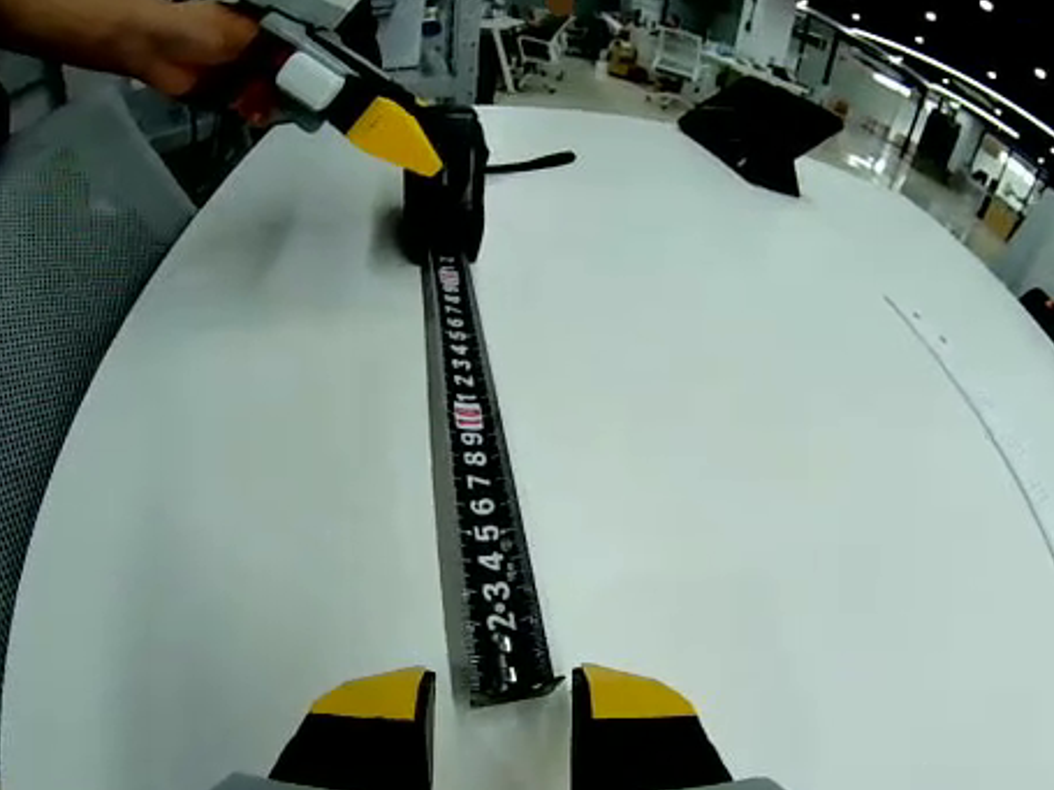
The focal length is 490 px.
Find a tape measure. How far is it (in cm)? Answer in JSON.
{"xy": [510, 670], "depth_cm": 11.9}
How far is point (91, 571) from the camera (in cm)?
13.2
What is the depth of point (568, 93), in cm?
298.3
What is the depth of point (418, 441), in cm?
18.5
